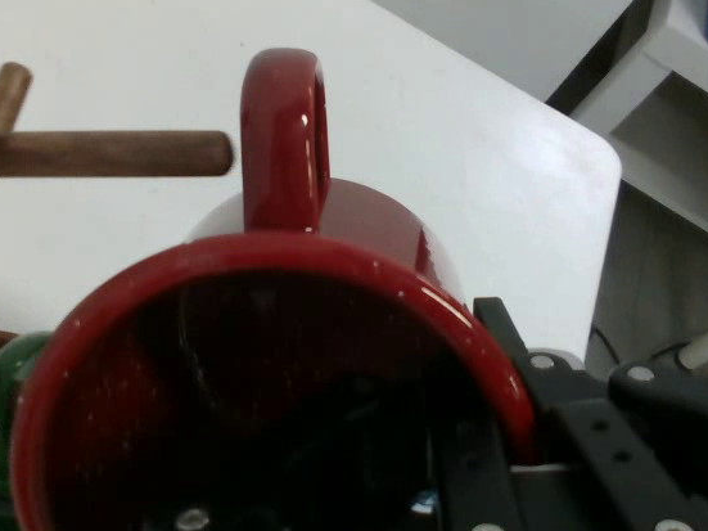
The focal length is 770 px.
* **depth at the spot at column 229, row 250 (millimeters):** 128
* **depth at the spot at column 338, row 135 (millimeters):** 565
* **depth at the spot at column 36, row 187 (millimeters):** 462
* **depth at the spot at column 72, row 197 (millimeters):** 467
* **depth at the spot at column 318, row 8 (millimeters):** 625
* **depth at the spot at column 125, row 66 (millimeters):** 529
